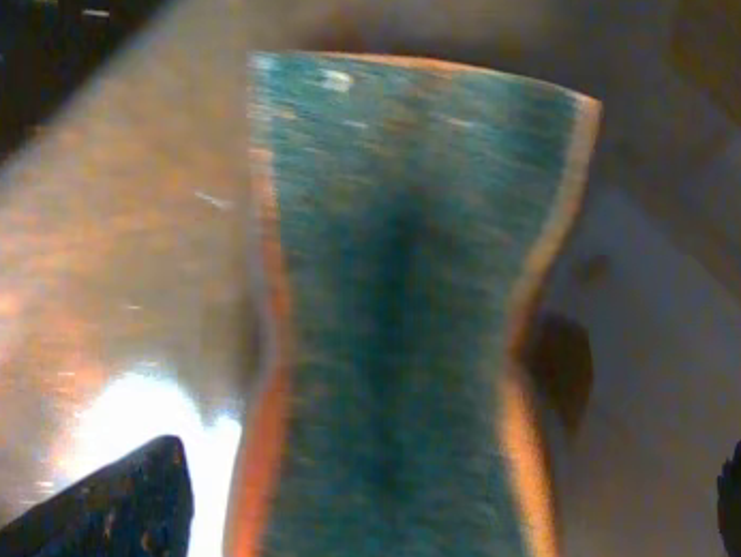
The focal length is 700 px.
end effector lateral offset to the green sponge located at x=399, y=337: Left 0.3 in
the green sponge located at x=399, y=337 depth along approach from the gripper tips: 0.5 in
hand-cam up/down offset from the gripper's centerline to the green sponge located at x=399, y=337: Up 0.5 in
